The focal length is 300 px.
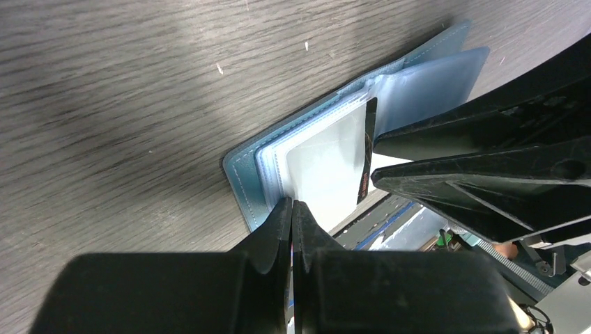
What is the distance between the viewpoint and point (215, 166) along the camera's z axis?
11.4cm

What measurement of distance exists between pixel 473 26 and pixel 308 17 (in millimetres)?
144

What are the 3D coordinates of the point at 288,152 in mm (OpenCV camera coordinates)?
(-3, -7, 129)

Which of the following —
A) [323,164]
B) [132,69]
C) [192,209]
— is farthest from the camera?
[323,164]

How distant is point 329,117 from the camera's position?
0.133m

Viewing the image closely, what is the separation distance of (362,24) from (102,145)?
103 millimetres

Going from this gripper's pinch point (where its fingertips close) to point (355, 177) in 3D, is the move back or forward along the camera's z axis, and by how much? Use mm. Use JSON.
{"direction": "forward", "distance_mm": 31}

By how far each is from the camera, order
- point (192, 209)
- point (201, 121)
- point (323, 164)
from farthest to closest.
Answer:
point (323, 164)
point (192, 209)
point (201, 121)

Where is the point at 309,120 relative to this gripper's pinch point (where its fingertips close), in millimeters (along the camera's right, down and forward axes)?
(9, -39, -21)

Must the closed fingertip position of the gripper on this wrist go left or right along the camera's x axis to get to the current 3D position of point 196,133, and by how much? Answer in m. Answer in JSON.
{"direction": "left", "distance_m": 0.030}

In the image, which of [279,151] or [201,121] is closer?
[201,121]

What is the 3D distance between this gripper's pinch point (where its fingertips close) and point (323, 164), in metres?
0.026

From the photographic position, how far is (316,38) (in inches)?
4.30

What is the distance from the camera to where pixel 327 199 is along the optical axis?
175 mm

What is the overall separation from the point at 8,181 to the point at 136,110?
3.4cm

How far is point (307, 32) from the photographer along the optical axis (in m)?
0.105

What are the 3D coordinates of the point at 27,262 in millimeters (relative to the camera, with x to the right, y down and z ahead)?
(-79, 28, 87)

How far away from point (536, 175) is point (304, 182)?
0.099m

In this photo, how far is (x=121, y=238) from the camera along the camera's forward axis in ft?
0.345

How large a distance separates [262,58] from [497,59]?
0.253 m

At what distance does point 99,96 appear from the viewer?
0.074 m

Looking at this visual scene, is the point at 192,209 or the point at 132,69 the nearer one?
the point at 132,69

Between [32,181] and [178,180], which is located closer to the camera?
[32,181]

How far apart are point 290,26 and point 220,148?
0.160ft

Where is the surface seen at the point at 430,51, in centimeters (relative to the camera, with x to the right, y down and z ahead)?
(7.2, -6.2, 16.1)

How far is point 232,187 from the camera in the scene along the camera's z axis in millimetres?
126

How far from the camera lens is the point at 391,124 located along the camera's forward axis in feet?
0.562
